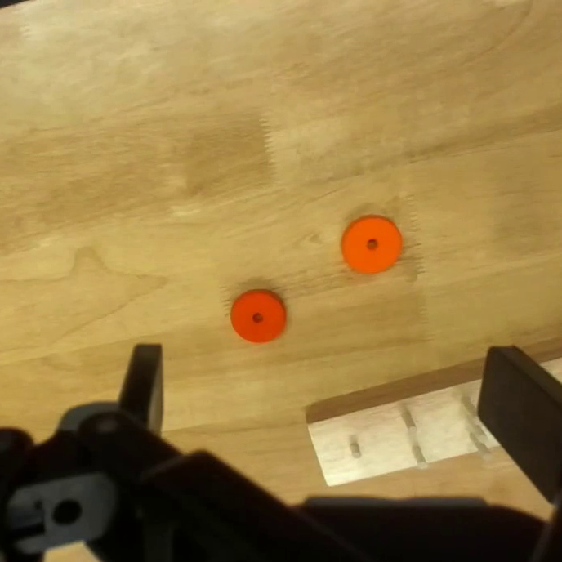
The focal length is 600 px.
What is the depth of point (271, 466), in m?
0.451
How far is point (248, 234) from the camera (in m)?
0.398
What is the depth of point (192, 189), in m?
0.392
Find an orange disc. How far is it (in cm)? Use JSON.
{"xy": [372, 242], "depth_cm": 39.2}
